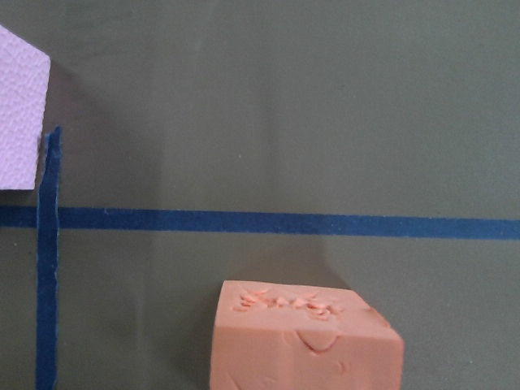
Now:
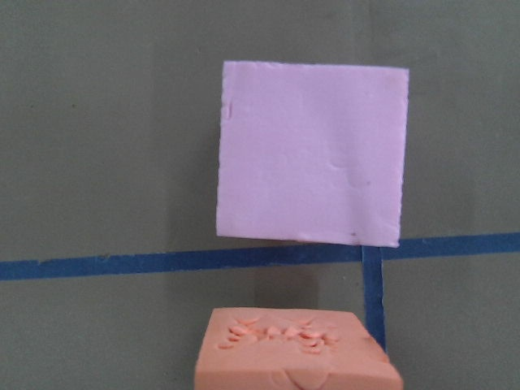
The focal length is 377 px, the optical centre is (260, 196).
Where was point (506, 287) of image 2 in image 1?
[190, 267]
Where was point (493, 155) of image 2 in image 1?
[185, 127]
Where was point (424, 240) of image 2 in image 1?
[105, 210]
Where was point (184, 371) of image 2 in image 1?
out of view
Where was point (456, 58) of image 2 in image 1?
[153, 20]
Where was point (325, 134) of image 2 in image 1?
out of view
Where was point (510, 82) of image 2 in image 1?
[208, 52]
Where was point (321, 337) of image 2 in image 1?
moved
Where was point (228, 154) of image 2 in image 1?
out of view
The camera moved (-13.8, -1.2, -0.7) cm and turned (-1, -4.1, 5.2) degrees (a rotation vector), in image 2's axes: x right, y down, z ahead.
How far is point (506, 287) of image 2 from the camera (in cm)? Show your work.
Match in image 1: (190, 267)
Lens distortion: small
Corrected for the turn = (190, 267) rotated by (1, 4.1, -5.2) degrees = (224, 264)
Shift in x = 224 - 506 = -282 px
Pixels from centre = 224 - 260 = -36 px
Depth = (focal length * move right - pixels from centre * move ahead) / shift = (377 * (-13.8) - (-36) * (-0.7)) / (-282) = (-5202.6 - 25.2) / (-282) = -5227.8 / (-282) = 18.5 cm
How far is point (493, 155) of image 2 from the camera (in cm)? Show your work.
Match in image 1: (185, 127)
Lens distortion: small
Corrected for the turn = (185, 127) rotated by (1, 4.1, -5.2) degrees = (206, 127)
Shift in x = 206 - 493 = -287 px
Pixels from centre = 206 - 260 = -54 px
Depth = (focal length * move right - pixels from centre * move ahead) / shift = (377 * (-13.8) - (-54) * (-0.7)) / (-287) = (-5202.6 - 37.8) / (-287) = -5240.4 / (-287) = 18.3 cm
